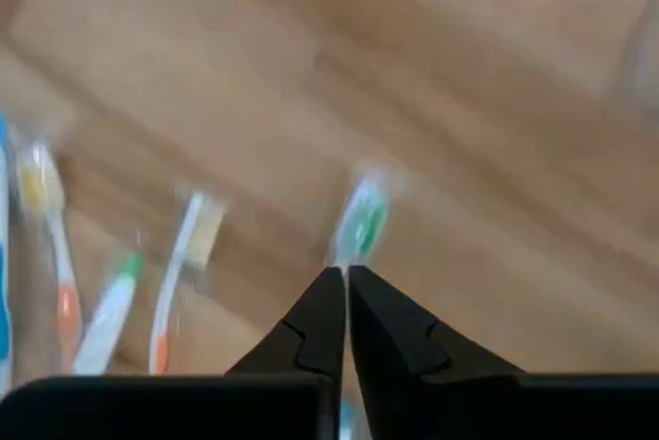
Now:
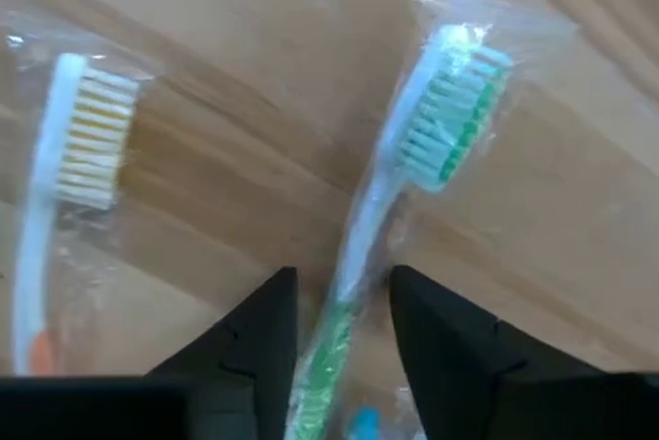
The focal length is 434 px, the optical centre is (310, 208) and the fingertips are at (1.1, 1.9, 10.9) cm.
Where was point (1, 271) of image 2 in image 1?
[149, 302]
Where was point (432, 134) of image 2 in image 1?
[357, 229]
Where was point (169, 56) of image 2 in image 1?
[239, 193]
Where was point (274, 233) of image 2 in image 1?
[284, 283]
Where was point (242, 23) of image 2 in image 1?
[273, 176]
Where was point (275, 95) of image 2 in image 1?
[286, 210]
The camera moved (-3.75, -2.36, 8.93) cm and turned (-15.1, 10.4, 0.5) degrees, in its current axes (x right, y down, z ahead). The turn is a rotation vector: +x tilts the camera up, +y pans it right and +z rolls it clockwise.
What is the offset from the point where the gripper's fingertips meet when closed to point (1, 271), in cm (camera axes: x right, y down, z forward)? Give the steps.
Same point in image 1: (149, 302)
Lens distortion: small
Without the rotation = (149, 302) rotated by (15.1, -10.4, -0.5) degrees = (57, 191)
Shift in y = 191 - 271 = -80 px
Pixels from centre = 191 - 208 = -17 px
Depth = (focal length · move down - pixels from centre · move ahead) / shift = (434 · (-2.36) - (-17) · 8.93) / (-80) = (-1024.24 - (-151.81)) / (-80) = -872.43 / (-80) = 10.9 cm
Right of the camera = (x - centre x) · depth / focal length = (1 - 310) · 10.9 / 434 = -7.8 cm
Down from the camera = (y - centre y) · depth / focal length = (271 - 208) · 10.9 / 434 = 1.6 cm
From the fingertips = (right, down, depth) - fingertips = (-7.8, 1.6, 10.9) - (1.1, 1.9, 10.9) = (-8.9, -0.3, 0.0) cm
Would closing now pinch that exact spot? no
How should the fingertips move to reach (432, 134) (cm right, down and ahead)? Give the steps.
Same point in image 1: (357, 229)
Lens distortion: small
Without the rotation = (357, 229) rotated by (15.1, -10.4, -0.5) degrees = (277, 113)
Shift in x = 277 - 432 = -155 px
Pixels from centre = 277 - 310 = -33 px
Depth = (focal length · move right - pixels from centre · move ahead) / shift = (434 · (-3.75) - (-33) · 8.93) / (-155) = (-1627.5 - (-294.69)) / (-155) = -1332.81 / (-155) = 8.6 cm
Right of the camera = (x - centre x) · depth / focal length = (432 - 310) · 8.6 / 434 = 2.4 cm
Down from the camera = (y - centre y) · depth / focal length = (134 - 208) · 8.6 / 434 = -1.5 cm
From the fingertips = (right, down, depth) - fingertips = (2.4, -1.5, 8.6) - (1.1, 1.9, 10.9) = (1.3, -3.4, -2.3) cm
Would closing now pinch that exact spot? no
